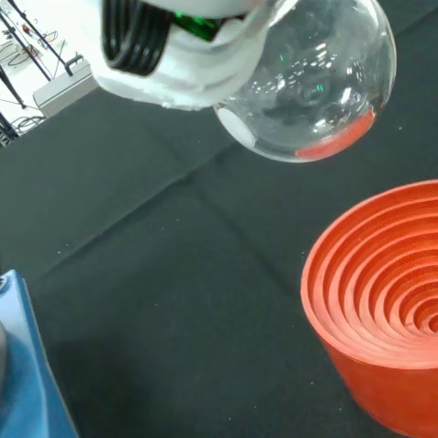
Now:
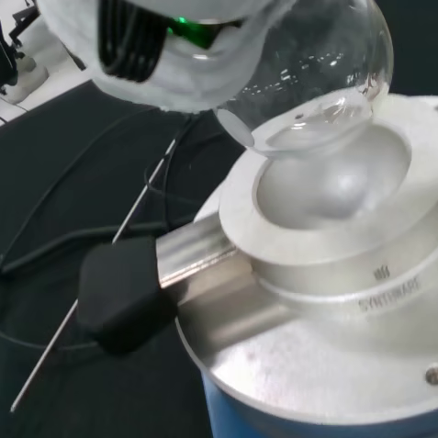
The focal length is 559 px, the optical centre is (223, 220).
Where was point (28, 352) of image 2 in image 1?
out of view
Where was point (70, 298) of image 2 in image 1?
out of view
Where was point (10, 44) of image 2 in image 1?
out of view
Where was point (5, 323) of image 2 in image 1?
out of view
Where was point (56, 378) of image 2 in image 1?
out of view
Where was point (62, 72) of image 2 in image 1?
out of view
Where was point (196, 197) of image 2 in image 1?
out of view
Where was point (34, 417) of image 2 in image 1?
out of view
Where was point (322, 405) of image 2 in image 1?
out of view
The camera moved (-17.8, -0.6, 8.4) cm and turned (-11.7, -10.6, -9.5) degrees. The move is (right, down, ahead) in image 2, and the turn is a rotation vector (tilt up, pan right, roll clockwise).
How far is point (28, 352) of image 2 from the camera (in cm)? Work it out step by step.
In image 1: out of view, so can't triangulate
Depth by eye ≈ 36.8 cm
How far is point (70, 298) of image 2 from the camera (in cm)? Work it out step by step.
In image 1: out of view, so can't triangulate
Depth by eye ≈ 38.9 cm
